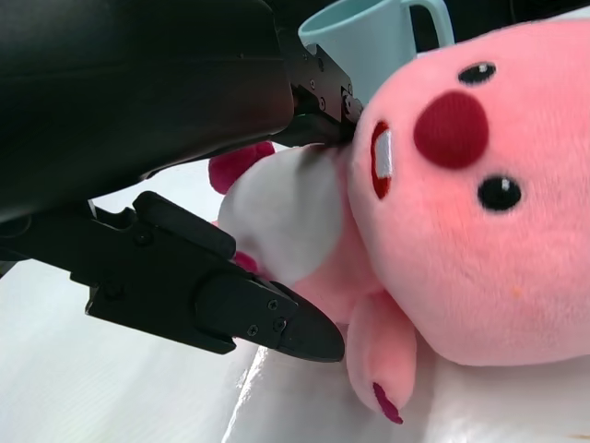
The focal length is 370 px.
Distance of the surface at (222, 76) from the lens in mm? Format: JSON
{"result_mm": 72}
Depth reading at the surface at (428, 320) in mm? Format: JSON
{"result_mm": 104}
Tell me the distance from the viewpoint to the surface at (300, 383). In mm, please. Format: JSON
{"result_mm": 174}
